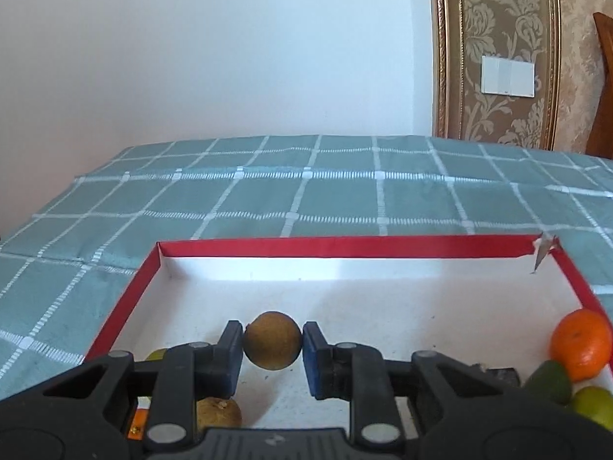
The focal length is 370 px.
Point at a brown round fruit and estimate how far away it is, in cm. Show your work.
Pixel: (271, 337)
Edge pixels: (250, 360), (295, 323)
Size in pixels = √((295 - 250)² + (360 - 323)²) = 58 px
Physical size ≈ 2.3 cm
Depth = focal length × physical size / size in pixels = 370 × 2.3 / 58 = 14.7 cm
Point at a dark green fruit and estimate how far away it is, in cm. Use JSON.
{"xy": [549, 382], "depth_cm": 14.0}
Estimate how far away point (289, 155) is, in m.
0.525
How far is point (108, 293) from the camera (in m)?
0.289
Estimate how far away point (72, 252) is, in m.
0.348
